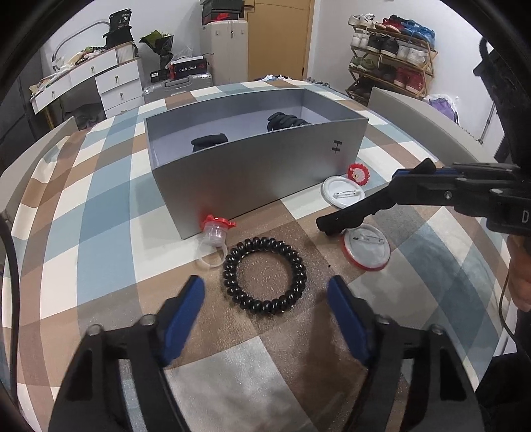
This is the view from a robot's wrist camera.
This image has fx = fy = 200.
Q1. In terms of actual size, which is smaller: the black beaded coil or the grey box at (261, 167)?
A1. The black beaded coil

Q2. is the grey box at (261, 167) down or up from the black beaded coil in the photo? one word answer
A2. Up

